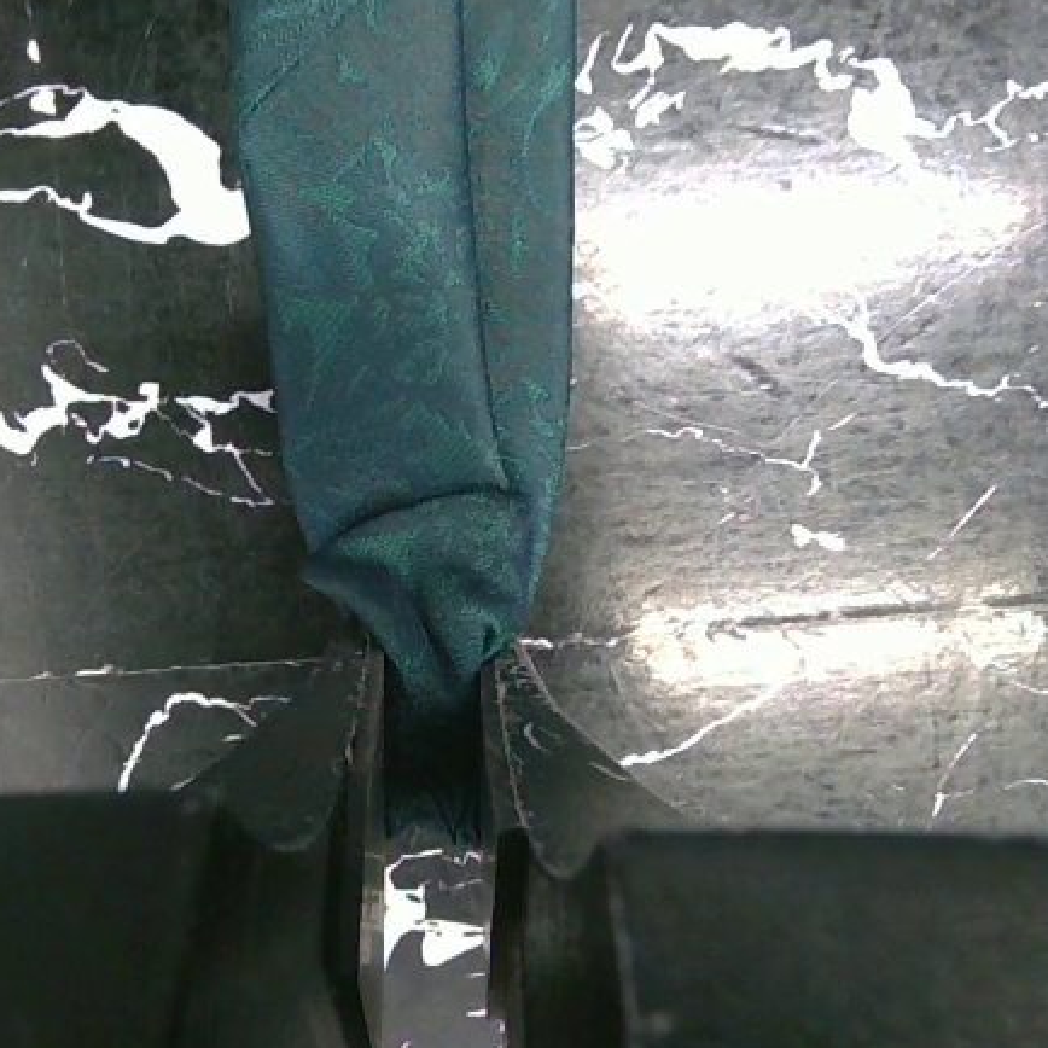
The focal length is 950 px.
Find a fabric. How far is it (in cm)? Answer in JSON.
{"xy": [406, 63], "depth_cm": 12.6}
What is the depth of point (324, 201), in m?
0.130
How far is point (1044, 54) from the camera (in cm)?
13.3
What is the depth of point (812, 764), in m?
0.156
